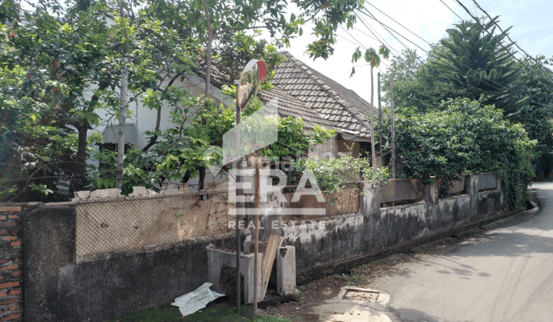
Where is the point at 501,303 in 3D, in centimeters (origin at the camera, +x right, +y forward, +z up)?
(338, 594, -215)

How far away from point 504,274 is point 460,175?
179 inches

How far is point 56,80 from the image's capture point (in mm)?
6055

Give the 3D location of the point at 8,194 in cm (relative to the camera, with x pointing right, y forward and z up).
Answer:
(-413, 611, -52)

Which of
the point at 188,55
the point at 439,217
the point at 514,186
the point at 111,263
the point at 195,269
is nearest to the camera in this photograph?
the point at 111,263

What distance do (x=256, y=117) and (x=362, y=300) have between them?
3423mm

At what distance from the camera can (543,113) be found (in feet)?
58.7

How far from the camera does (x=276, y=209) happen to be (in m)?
6.50

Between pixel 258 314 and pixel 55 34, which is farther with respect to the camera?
pixel 55 34

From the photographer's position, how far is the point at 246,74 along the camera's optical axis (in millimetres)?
5383

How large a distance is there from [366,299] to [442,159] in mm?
5152

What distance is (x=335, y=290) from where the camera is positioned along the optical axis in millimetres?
6812

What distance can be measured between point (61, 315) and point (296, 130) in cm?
441

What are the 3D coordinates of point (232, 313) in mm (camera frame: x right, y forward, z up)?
(-587, 5258, -2026)

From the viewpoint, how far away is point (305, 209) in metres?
7.29

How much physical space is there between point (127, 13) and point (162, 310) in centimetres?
696

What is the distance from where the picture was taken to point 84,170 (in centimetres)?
671

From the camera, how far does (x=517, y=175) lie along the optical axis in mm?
16250

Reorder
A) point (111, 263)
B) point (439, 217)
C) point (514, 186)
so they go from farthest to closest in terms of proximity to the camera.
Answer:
point (514, 186) → point (439, 217) → point (111, 263)

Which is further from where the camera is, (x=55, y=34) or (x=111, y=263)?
(x=55, y=34)

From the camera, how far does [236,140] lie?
5605mm

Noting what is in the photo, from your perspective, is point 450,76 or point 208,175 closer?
point 208,175

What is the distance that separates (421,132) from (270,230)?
20.0ft
